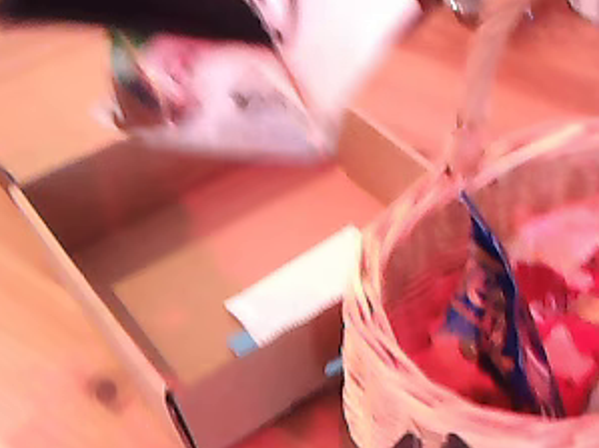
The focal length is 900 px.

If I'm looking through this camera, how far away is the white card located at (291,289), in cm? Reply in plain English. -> The white card located at (291,289) is at a depth of 54.9 cm.
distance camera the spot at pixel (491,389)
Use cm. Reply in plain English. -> The distance between the lens and the spot at pixel (491,389) is 39.6 cm.
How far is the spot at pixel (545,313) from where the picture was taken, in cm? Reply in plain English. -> The spot at pixel (545,313) appears at a camera distance of 43.4 cm.
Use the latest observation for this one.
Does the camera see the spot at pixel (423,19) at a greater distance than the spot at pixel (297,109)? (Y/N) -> Y.
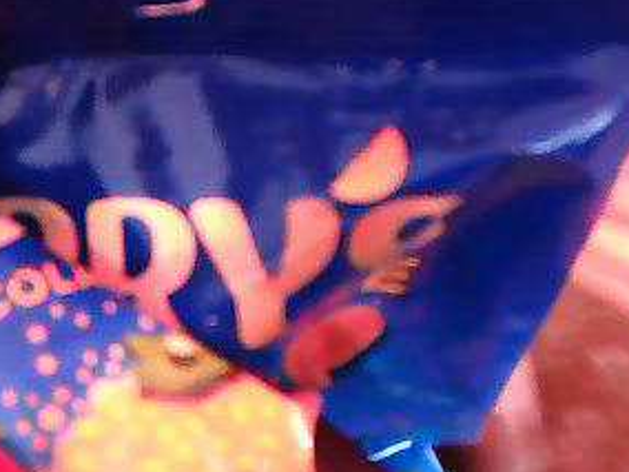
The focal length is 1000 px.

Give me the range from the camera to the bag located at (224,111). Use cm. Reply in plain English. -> The camera's distance to the bag located at (224,111) comes out to 9.2 cm.
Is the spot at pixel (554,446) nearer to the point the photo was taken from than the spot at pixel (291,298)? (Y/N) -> N.
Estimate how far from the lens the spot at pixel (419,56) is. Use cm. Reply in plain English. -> The photo places the spot at pixel (419,56) at a depth of 9.1 cm.
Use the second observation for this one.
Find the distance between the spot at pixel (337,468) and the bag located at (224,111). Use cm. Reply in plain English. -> The straight-line distance between the spot at pixel (337,468) and the bag located at (224,111) is 4.1 cm.
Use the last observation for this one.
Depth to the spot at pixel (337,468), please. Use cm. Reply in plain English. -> Relative to the camera, the spot at pixel (337,468) sits at a depth of 10.8 cm.
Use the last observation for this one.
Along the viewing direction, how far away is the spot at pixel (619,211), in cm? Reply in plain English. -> The photo places the spot at pixel (619,211) at a depth of 17.5 cm.
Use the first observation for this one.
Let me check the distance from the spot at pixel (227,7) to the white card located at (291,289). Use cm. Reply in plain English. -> The distance of the spot at pixel (227,7) from the white card located at (291,289) is about 26.1 cm.
